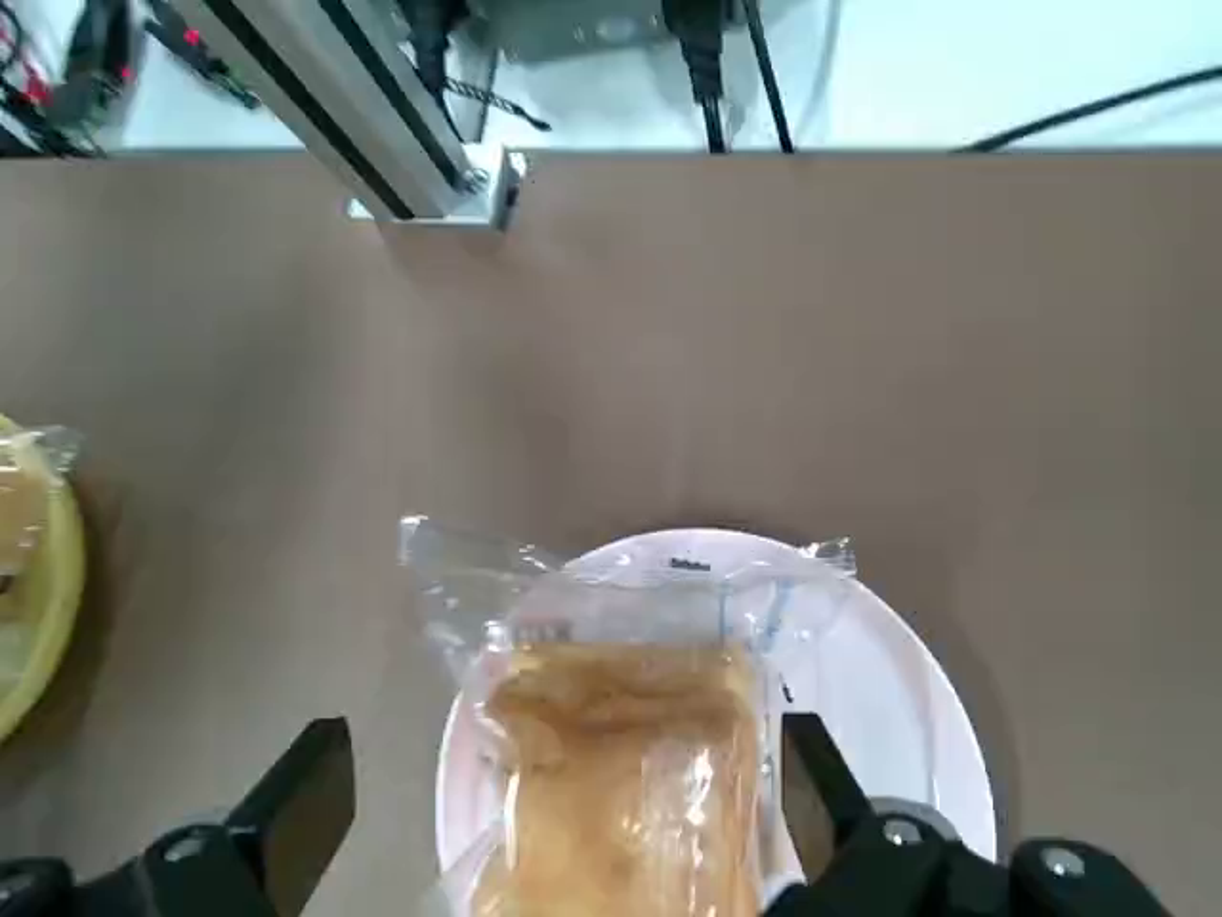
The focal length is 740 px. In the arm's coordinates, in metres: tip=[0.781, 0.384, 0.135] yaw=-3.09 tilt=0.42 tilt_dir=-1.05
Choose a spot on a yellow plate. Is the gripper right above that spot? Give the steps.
Yellow plate: pixel (41, 606)
Where the gripper would land: (636, 699)
Gap right in the image ≈ -0.273 m
Gap up in the image ≈ 0.036 m
Image right, in the arm's axes = (cos(yaw), sin(yaw)) = (cos(-3.09), sin(-3.09)) = (-0.999, -0.052)
Image up, in the arm's axes = (-sin(yaw), cos(yaw)) = (0.052, -0.999)
Move = gap right · image right + gap up · image up = -0.273 · (-0.999, -0.052) + 0.036 · (0.052, -0.999) = (0.275, -0.022) m
Target = tip + move = (0.781, 0.384) + (0.275, -0.022) = (1.056, 0.362) m
Distance to move = √(0.275² + (-0.022)²) = 0.276 m
Lined up (within 0.02 m)? 0.276 ≥ 0.02, so no
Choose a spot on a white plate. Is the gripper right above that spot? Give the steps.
White plate: pixel (884, 698)
Where the gripper would land: (636, 699)
Gap right in the image ≈ 0.079 m
Gap up in the image ≈ -0.001 m
Image right, in the arm's axes = (cos(yaw), sin(yaw)) = (cos(-3.09), sin(-3.09)) = (-0.999, -0.052)
Image up, in the arm's axes = (-sin(yaw), cos(yaw)) = (0.052, -0.999)
Move = gap right · image right + gap up · image up = 0.079 · (-0.999, -0.052) + (-0.001) · (0.052, -0.999) = (-0.079, -0.003) m
Target = tip + move = (0.781, 0.384) + (-0.079, -0.003) = (0.702, 0.381) m
Distance to move = √((-0.079)² + (-0.003)²) = 0.079 m
Lined up (within 0.02 m)? 0.079 ≥ 0.02, so no
